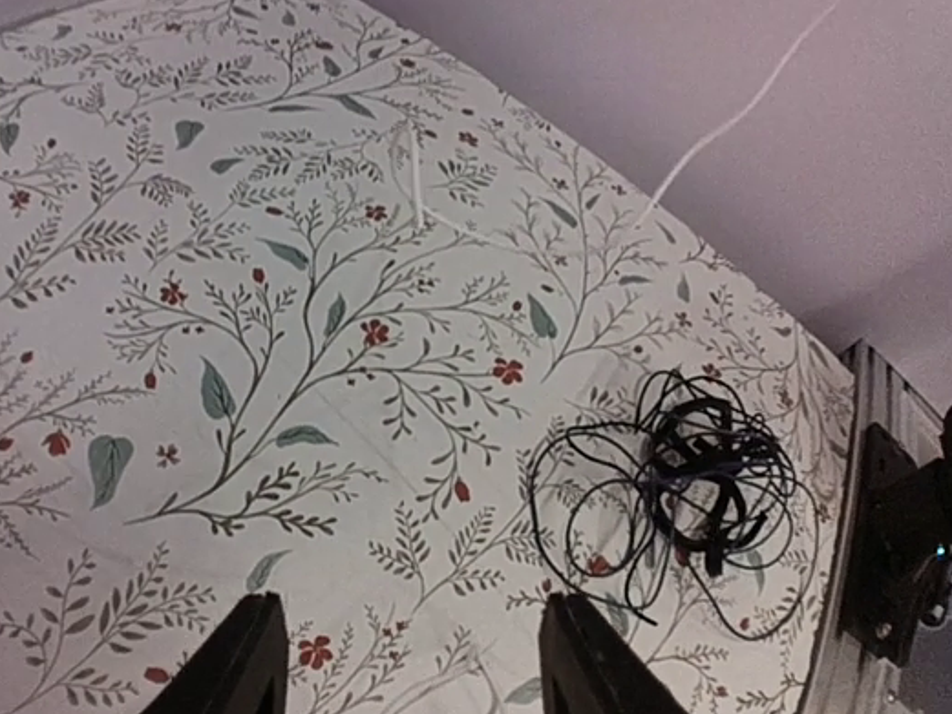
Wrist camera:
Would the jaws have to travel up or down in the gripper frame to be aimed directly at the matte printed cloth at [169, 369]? Down
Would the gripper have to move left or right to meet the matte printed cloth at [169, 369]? Left
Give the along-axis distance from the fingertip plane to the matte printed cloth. 17 cm
